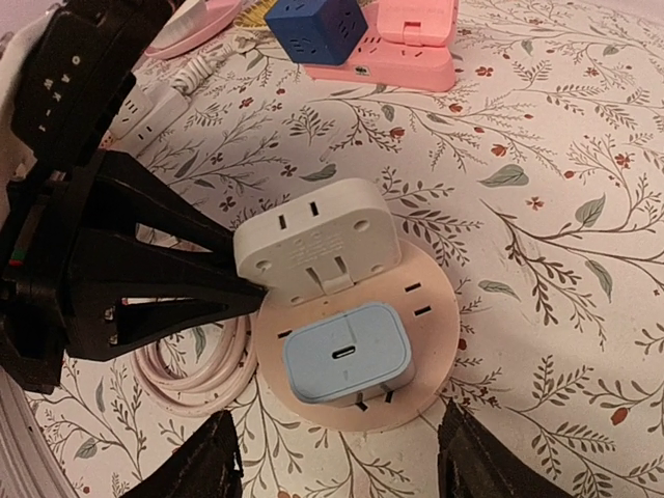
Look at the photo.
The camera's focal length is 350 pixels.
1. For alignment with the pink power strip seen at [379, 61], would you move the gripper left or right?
Right
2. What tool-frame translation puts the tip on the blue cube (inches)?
Left by 0.5 inches, up by 5.4 inches and forward by 9.0 inches
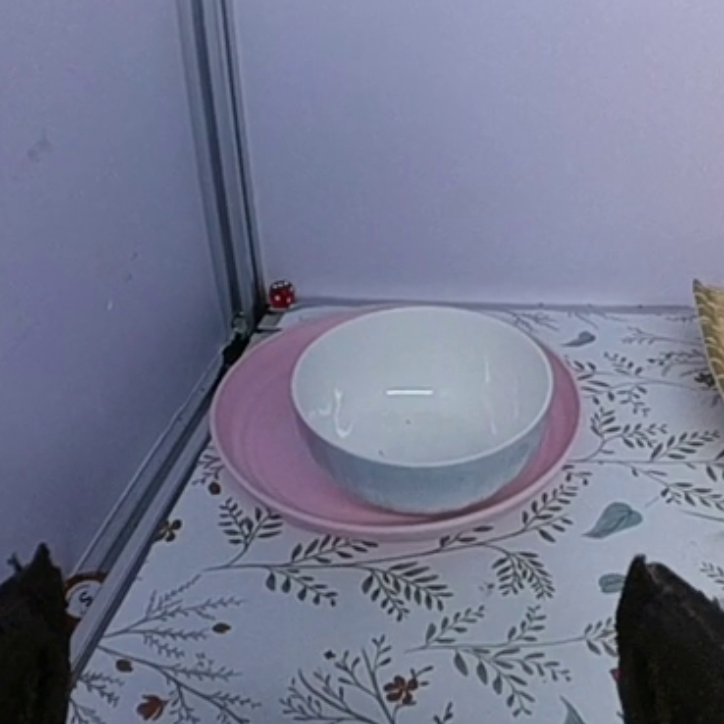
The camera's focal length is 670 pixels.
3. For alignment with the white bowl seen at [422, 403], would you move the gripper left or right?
Right
